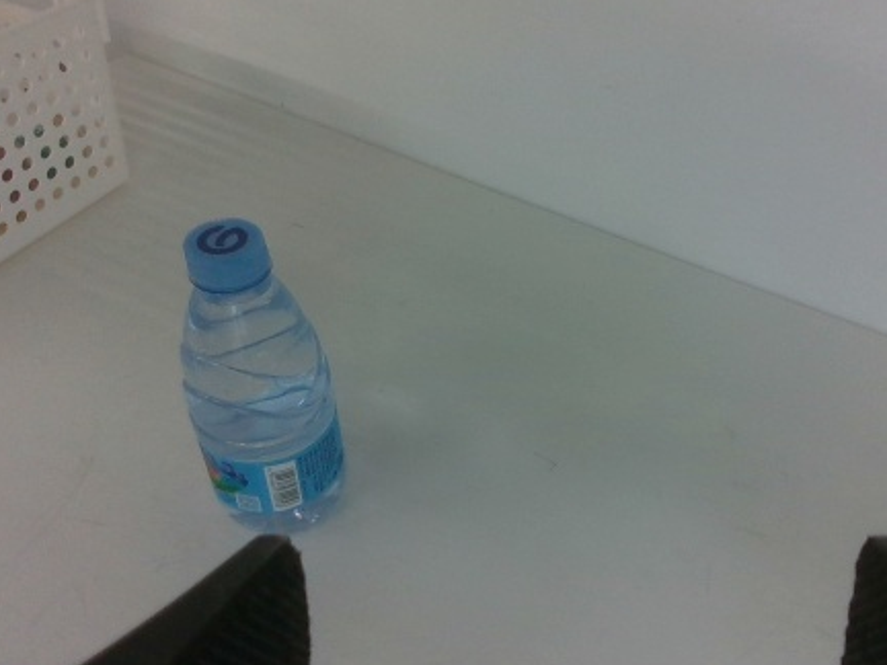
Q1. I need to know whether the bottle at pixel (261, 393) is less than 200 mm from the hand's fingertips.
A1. Nope

